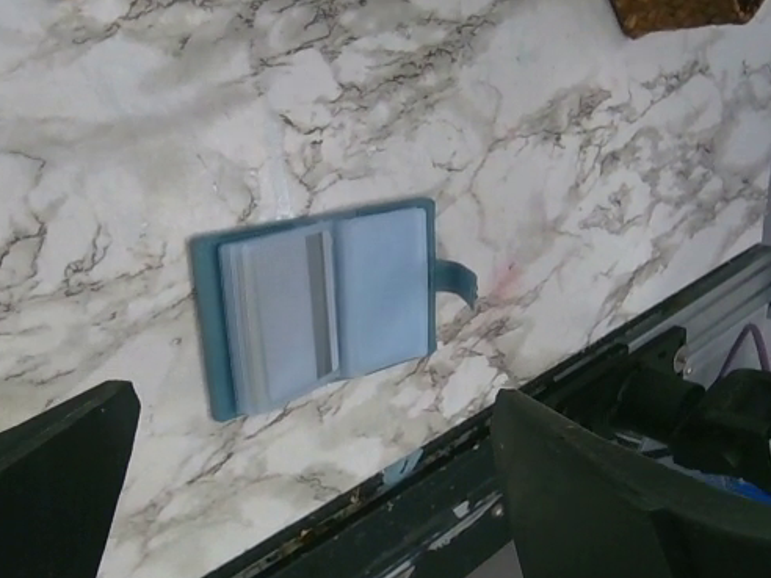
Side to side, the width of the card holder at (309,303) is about 3.9 in.
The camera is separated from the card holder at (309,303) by 13.5 in.
